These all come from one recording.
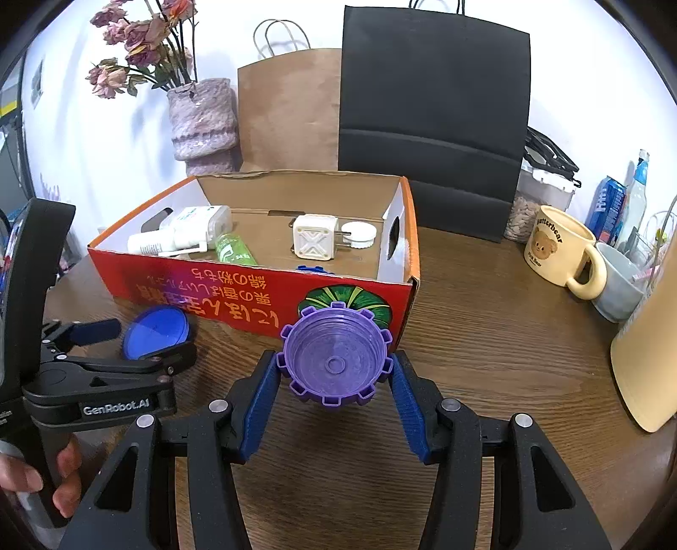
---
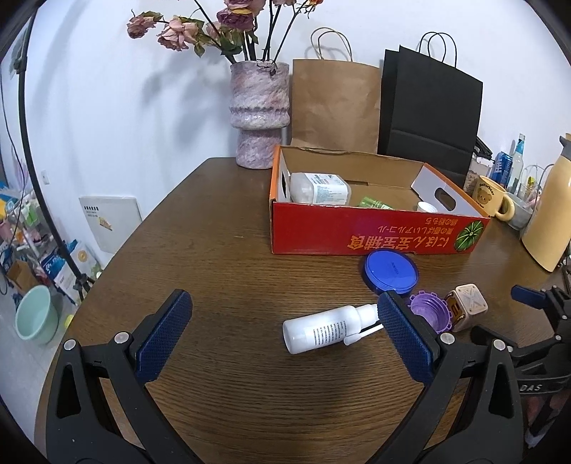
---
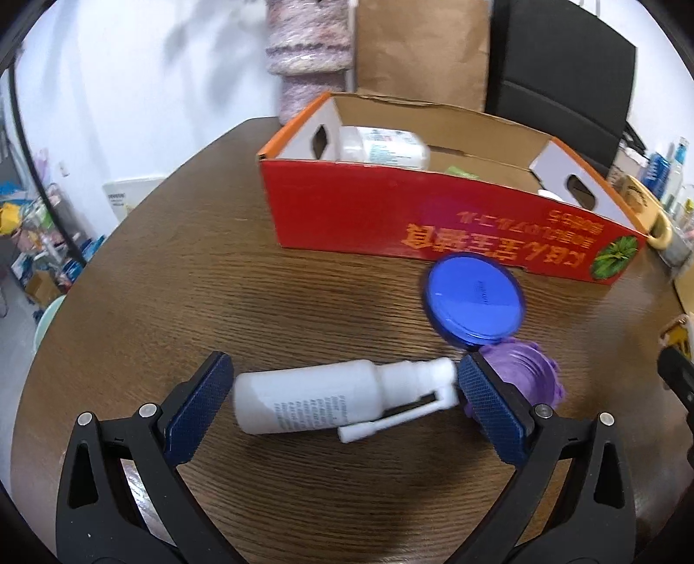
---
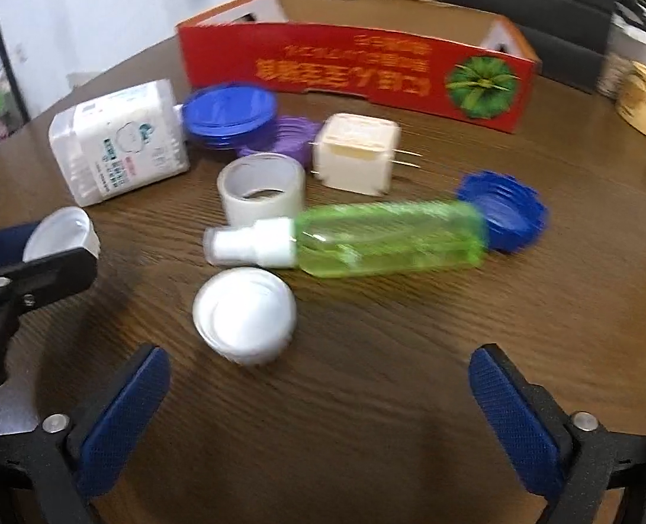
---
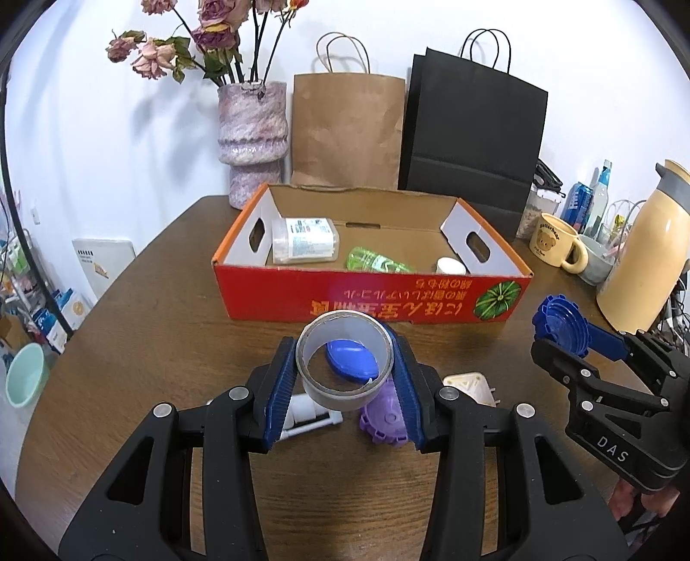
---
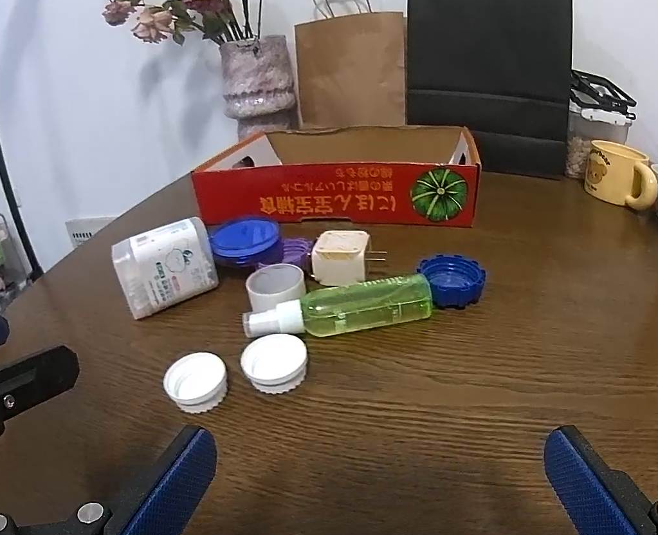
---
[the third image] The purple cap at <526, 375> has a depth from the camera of 10.8 cm.
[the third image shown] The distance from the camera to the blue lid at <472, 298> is 14.2 cm.
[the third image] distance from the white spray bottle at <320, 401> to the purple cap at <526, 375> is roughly 10.4 cm
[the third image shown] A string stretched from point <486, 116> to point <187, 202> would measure 37.4 cm.
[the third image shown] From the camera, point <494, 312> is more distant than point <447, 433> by 3.0 cm.
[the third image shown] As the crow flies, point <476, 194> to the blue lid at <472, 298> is 5.9 cm.
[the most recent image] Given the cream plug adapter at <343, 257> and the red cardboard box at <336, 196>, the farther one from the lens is the red cardboard box.
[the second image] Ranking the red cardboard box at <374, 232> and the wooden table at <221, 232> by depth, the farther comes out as the wooden table.
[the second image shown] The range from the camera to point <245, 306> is 19.4 cm.
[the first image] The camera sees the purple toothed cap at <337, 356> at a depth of 12.1 cm.
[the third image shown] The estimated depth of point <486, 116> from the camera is 26.7 cm.
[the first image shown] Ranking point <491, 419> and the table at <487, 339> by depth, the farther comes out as the table at <487, 339>.
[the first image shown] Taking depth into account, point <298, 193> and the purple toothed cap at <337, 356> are 28.4 cm apart.
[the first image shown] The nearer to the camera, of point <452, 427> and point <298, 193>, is point <452, 427>.
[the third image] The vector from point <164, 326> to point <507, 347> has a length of 20.1 cm.
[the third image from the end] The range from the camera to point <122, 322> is 15.6 cm.
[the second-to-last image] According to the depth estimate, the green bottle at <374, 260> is 30.3 cm from the camera.
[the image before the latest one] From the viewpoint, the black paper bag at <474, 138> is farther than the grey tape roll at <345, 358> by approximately 15.6 cm.
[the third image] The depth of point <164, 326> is 14.2 cm.
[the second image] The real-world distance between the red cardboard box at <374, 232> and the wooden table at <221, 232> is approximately 19.2 cm.
